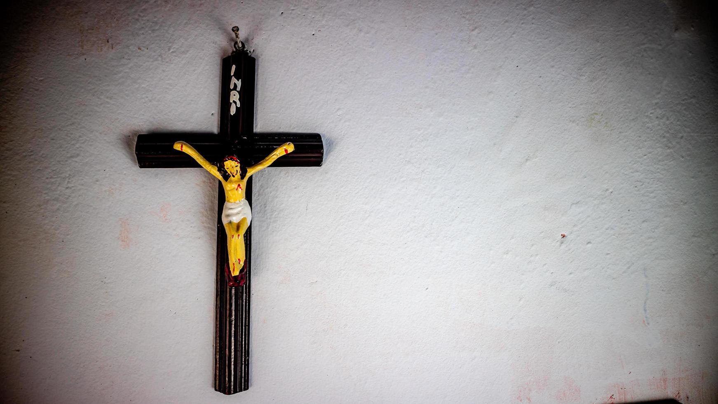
<question>What is the true length of the horizontal crossbar, not its size in pixels? (Unit: millimetres)</question>
<answer>158 mm</answer>
<question>With the gripper opened to 100 mm, will the crucifix fit between the fingers? True or false?</question>
<answer>False</answer>
<question>Measure how far the horizontal crossbar at x=217, y=149 and the crucifix at x=233, y=199 are from each other. (Unit: millimetres)</question>
<answer>53 mm</answer>
<question>Could you tell me how long the jesus figurine is in the real world? (Unit: millimetres)</question>
<answer>101 mm</answer>
<question>Actual length of the crucifix, please. (Unit: millimetres)</question>
<answer>308 mm</answer>
